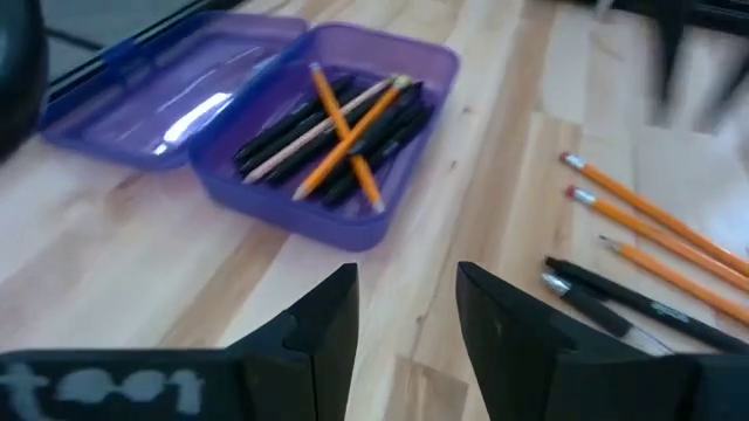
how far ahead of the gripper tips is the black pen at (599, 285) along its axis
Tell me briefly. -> The black pen at (599, 285): 10.5 centimetres.
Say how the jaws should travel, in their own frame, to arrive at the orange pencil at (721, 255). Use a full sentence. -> Move the gripper 22.6 centimetres to the right, 5.9 centimetres down and 13.7 centimetres forward.
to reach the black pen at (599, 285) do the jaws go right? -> yes
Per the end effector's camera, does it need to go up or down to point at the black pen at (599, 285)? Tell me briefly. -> Shift down.
